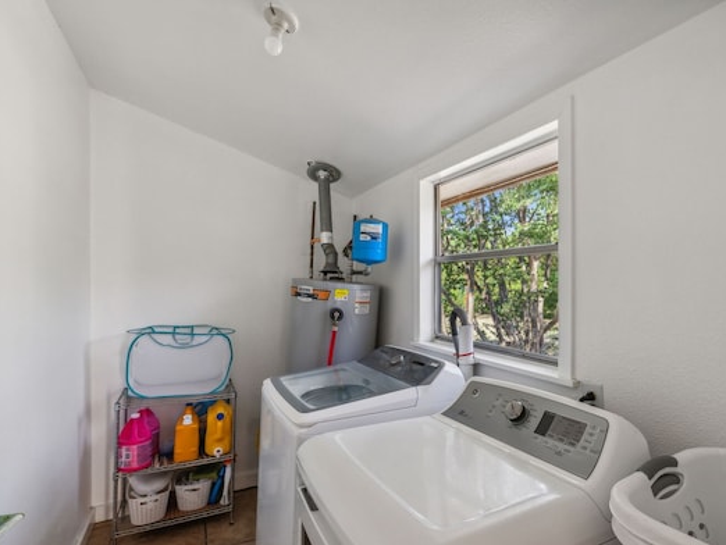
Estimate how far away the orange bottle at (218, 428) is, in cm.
199.5
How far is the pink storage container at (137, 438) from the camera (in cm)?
183.9
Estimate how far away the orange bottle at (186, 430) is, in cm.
195.9
